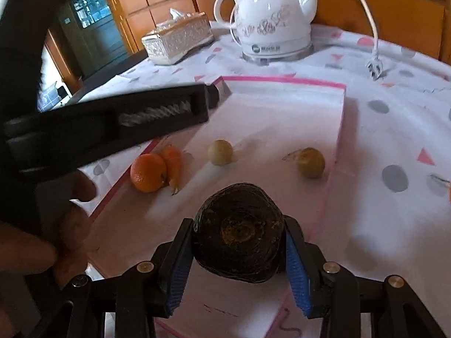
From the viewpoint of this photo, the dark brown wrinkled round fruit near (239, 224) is 4.1in away.
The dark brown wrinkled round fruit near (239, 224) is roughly 1.7in across.
